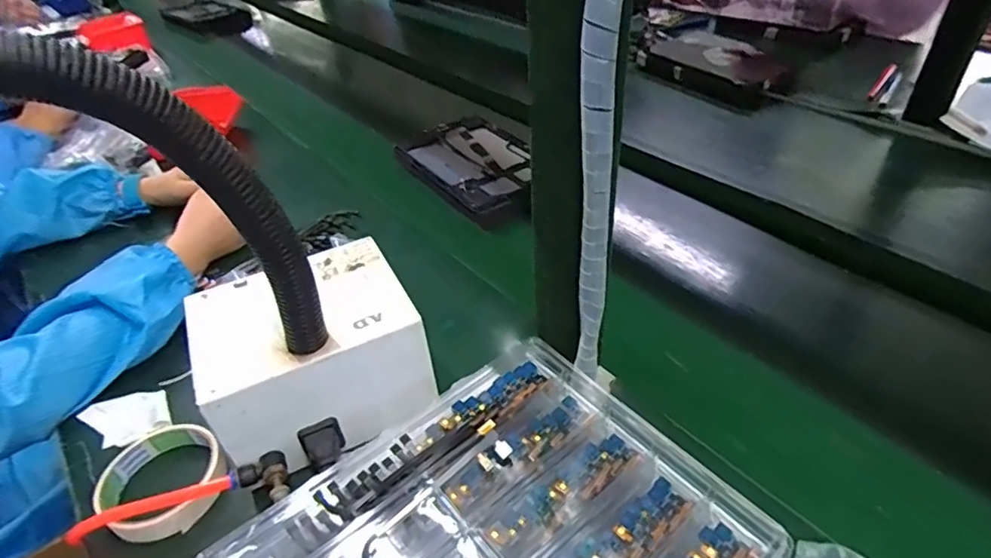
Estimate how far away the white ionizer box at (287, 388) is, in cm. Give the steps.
Opposite edges: (195, 403), (424, 326)
Physical span ≈ 19.0 cm
Span in pixels = √((424 − 195)² + (403 − 326)²) = 242 px
Focal length ≈ 570 px
Distance = focal length × physical span ÷ span in pixels = 570 × 19.0 ÷ 242 = 44.8 cm
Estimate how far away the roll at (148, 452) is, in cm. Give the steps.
Opposite edges: (111, 531), (214, 435)
Physical span ≈ 10.7 cm
Span in pixels = √((214 − 111)² + (531 − 435)²) = 141 px
Distance = focal length × physical span ÷ span in pixels = 570 × 10.7 ÷ 141 = 43.3 cm
